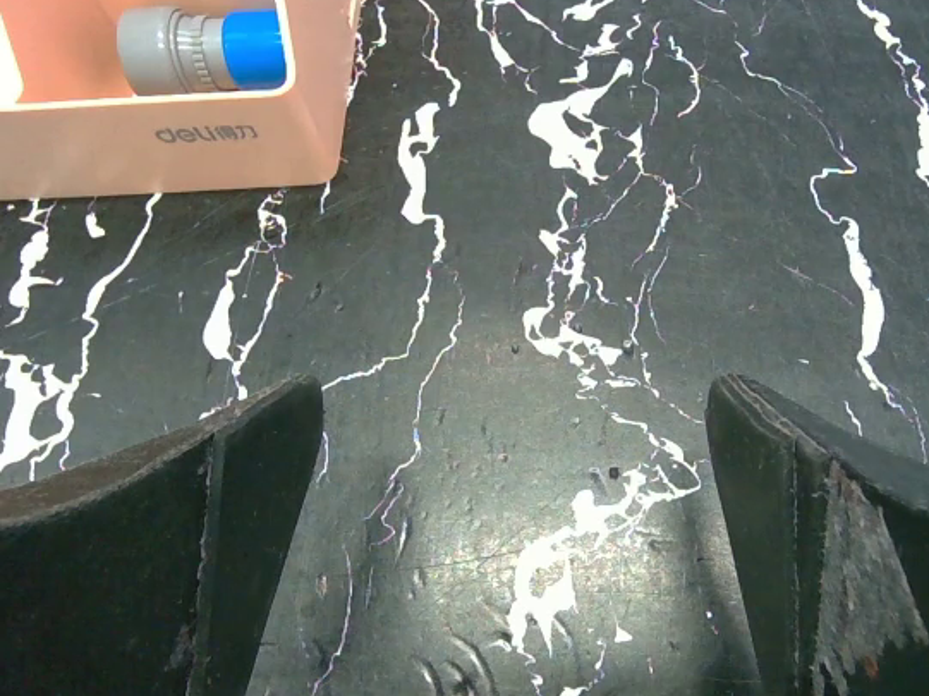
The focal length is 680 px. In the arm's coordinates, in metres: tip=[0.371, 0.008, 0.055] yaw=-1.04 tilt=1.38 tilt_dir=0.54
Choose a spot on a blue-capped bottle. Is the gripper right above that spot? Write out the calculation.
Blue-capped bottle: at (196, 47)
Where the gripper would land: (527, 446)
Gap right in the image ≈ -0.108 m
Gap up in the image ≈ 0.130 m
Image right, in the arm's axes = (cos(yaw), sin(yaw)) = (cos(-1.04), sin(-1.04)) = (0.506, -0.862)
Image up, in the arm's axes = (-sin(yaw), cos(yaw)) = (0.862, 0.506)
Move = gap right × image right + gap up × image up = -0.108 × (0.506, -0.862) + 0.130 × (0.862, 0.506) = (0.057, 0.159) m
New position = tip + move = (0.371, 0.008) + (0.057, 0.159) = (0.428, 0.167) m
Length of the move = √(0.057² + 0.159²) = 0.169 m
Lined up (within 0.02 m)? 0.169 ≥ 0.02, so no
